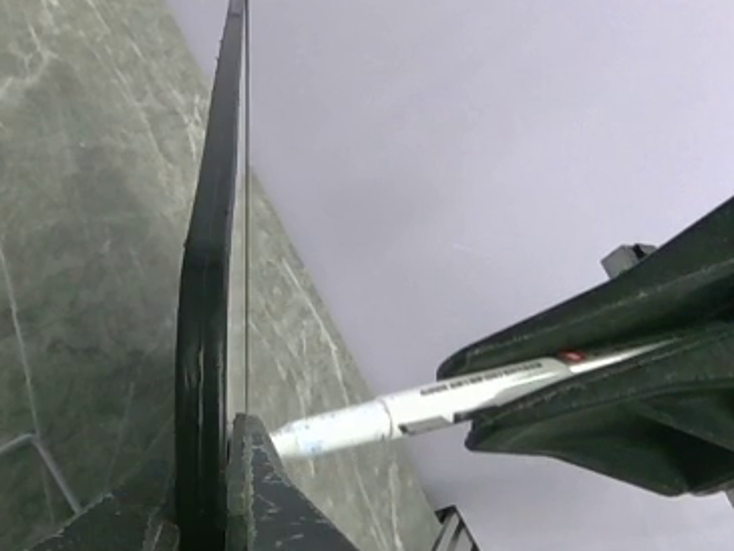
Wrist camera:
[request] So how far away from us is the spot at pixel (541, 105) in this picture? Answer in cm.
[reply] 75.1
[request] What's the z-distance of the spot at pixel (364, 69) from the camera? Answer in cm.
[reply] 78.9
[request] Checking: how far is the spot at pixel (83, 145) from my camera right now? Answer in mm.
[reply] 541
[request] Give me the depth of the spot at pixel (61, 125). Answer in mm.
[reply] 529
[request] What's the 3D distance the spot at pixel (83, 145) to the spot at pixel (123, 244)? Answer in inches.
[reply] 3.1
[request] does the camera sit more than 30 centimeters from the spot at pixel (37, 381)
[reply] yes
